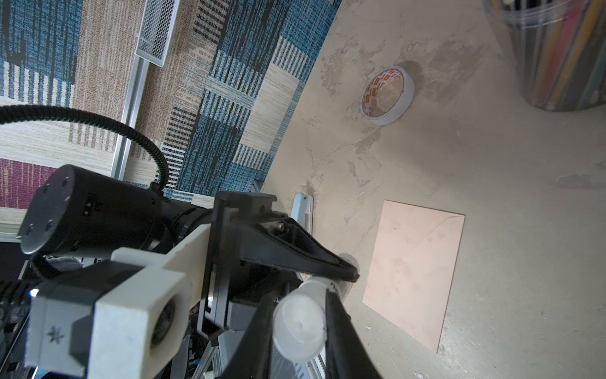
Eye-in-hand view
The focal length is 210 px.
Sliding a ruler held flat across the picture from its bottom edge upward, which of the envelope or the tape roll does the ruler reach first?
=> The envelope
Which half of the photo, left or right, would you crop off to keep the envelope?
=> Left
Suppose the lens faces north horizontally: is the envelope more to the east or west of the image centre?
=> East
